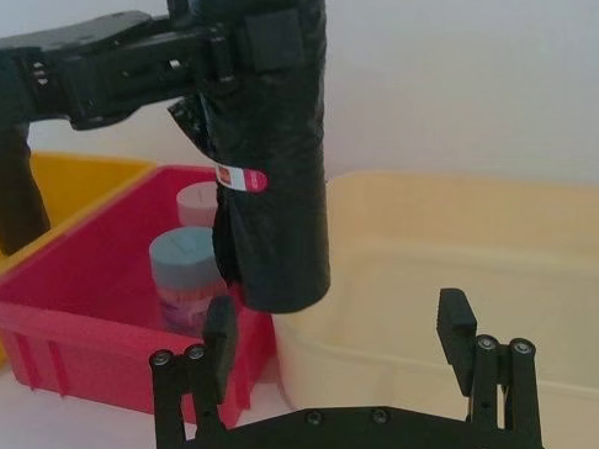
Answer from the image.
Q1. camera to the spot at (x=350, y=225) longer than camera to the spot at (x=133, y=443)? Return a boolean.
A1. true

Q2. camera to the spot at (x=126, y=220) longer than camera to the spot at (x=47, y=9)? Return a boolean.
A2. false

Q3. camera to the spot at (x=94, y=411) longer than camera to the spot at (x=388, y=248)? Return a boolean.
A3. false

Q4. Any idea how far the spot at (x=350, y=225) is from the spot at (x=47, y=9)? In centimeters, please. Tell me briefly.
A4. Best guess: 42.2 cm.

